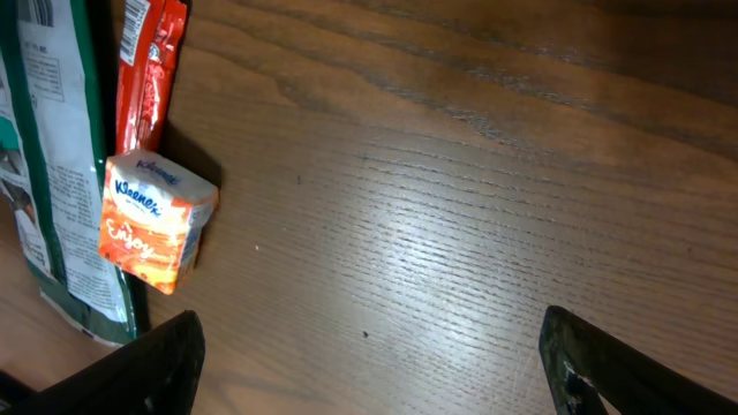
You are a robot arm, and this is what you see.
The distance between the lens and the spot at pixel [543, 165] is 143mm.
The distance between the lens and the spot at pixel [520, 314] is 168mm.
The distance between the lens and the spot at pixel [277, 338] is 237mm.
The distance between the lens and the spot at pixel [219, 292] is 243mm.
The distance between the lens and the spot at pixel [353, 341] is 212mm.
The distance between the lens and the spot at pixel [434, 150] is 158mm.
